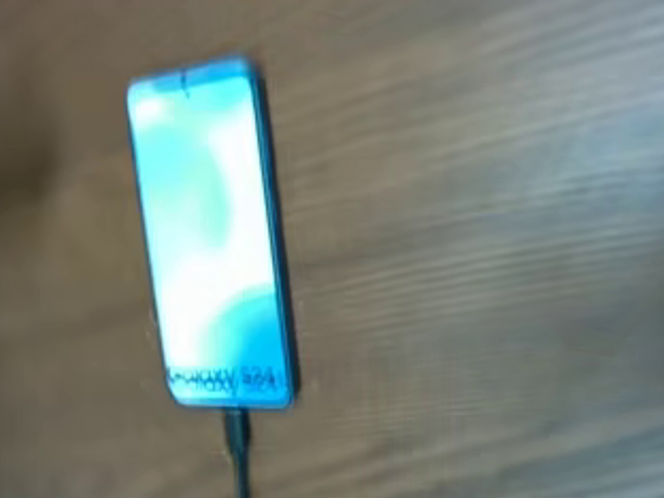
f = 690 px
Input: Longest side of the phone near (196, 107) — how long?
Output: I make the phone near (196, 107) about 161 millimeters.
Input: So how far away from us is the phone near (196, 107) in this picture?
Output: It's roughly 317 millimeters from the lens.
